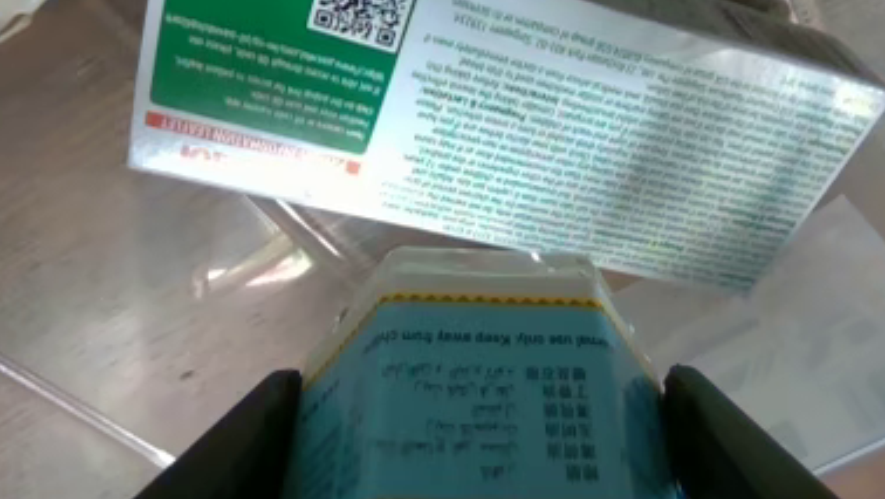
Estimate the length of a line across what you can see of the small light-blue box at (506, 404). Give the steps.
Real size ~ 4.0 cm
Edges: (300, 404), (659, 404)
Size in pixels = 659 - 300 = 359 px
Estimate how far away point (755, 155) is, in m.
0.130
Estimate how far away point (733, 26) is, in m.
0.126
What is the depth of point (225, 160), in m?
0.125
